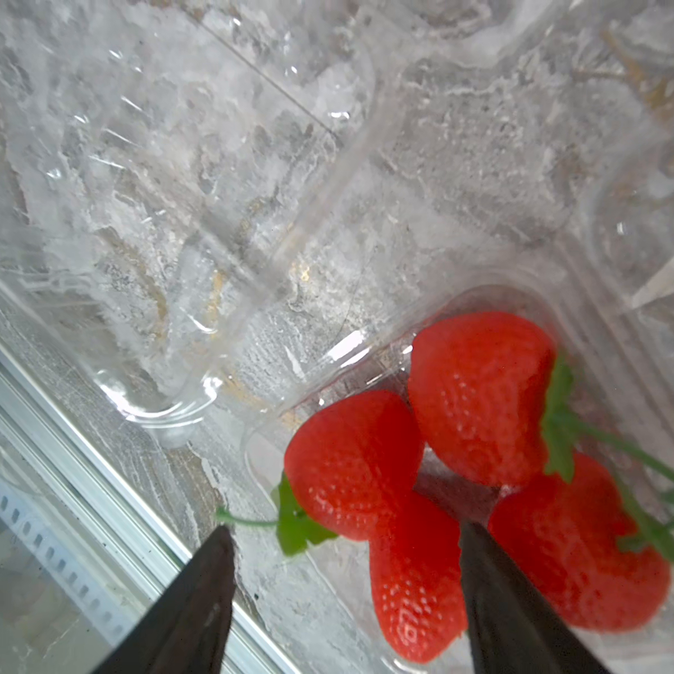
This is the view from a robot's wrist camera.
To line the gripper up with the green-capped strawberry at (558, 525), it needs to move 5 centimetres right.
